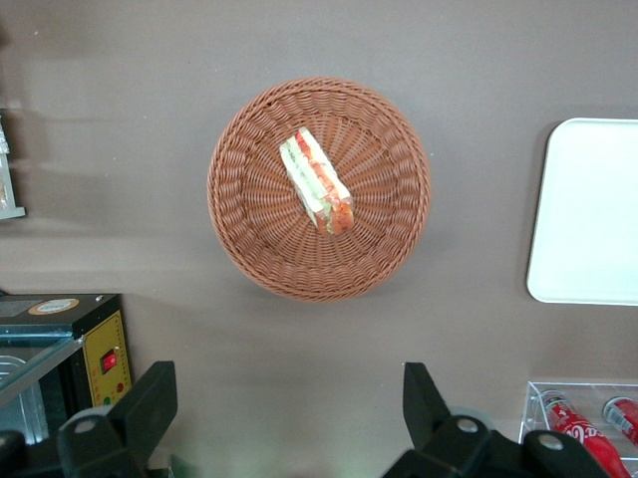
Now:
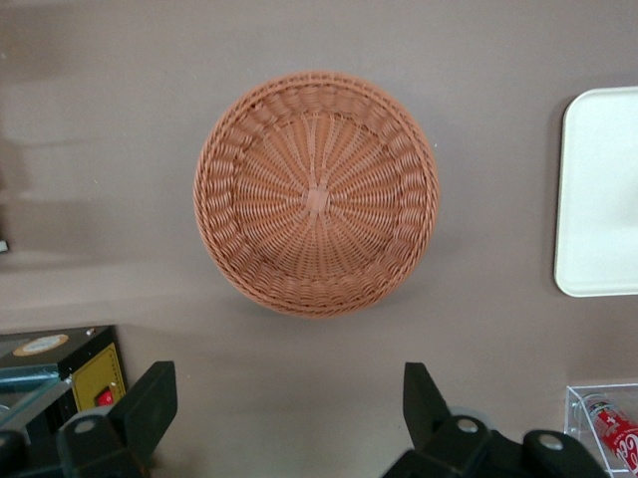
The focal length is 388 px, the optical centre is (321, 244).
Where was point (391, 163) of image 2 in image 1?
[390, 167]
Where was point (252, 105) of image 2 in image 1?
[269, 103]
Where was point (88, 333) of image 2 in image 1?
[97, 299]
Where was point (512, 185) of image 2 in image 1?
[497, 197]
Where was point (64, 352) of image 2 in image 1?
[75, 314]
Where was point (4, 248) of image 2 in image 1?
[22, 213]
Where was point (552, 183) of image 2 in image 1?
[533, 198]
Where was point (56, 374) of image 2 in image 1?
[70, 334]
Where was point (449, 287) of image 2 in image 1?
[431, 284]
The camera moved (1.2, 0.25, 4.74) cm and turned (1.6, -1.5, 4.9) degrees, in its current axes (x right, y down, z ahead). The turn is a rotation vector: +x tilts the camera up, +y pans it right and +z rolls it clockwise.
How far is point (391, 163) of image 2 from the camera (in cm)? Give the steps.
Match in image 1: (390, 167)
Lens distortion: small
Corrected for the turn = (390, 167) rotated by (-1.6, 1.5, -4.9) degrees = (394, 172)
Disparity in y = 172 − 163 = 9 px, too small to triangulate
Depth by eye ≈ 49.4 cm
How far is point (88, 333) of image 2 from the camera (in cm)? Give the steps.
Match in image 1: (97, 299)
Lens distortion: small
Corrected for the turn = (97, 299) rotated by (-1.6, 1.5, -4.9) degrees = (115, 328)
Disparity in x = 115 − 88 = 27 px
Pixels from centre = 115 − 321 = -206 px
Depth = (focal length × move right − pixels from centre × move ahead) / disparity = (388 × 1.2 − (-206) × 4.74) / 27 = (465.6 − (-976.44)) / 27 = 1442.04 / 27 = 53.4 cm
